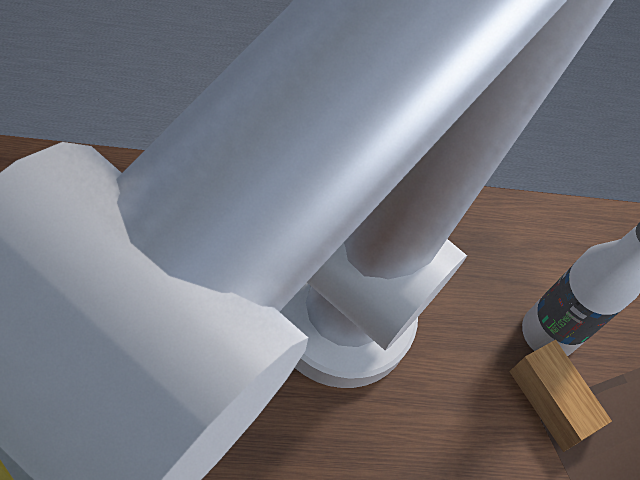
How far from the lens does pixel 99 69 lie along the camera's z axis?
202.7 cm

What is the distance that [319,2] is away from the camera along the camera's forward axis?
1.261ft

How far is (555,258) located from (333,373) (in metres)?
0.295

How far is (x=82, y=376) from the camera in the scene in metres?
0.334

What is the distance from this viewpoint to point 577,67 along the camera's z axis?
7.500 feet

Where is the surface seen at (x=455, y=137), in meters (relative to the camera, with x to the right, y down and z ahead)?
(0.087, -0.066, 0.649)

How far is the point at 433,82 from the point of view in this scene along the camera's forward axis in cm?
38.2

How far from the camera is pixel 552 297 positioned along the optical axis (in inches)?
37.63

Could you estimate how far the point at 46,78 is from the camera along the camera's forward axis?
78.46 inches

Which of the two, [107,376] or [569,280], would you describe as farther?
[569,280]

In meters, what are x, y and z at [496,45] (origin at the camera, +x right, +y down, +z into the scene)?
(0.069, -0.076, 0.395)

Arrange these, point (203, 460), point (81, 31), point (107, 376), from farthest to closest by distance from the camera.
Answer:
point (81, 31)
point (203, 460)
point (107, 376)

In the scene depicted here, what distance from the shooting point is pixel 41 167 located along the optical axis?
36.1 centimetres

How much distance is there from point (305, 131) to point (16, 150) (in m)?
0.701

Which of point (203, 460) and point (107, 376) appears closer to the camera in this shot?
point (107, 376)

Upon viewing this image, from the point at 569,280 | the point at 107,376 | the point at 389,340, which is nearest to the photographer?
the point at 107,376

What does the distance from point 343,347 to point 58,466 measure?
605 millimetres

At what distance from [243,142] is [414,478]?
62.9 centimetres

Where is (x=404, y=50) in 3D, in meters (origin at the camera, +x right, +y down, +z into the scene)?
(0.031, -0.070, 0.375)

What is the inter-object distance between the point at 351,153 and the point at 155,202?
0.240 ft

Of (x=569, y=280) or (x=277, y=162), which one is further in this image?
(x=569, y=280)

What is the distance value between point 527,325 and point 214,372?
71.7 cm

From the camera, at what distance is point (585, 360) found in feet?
3.347
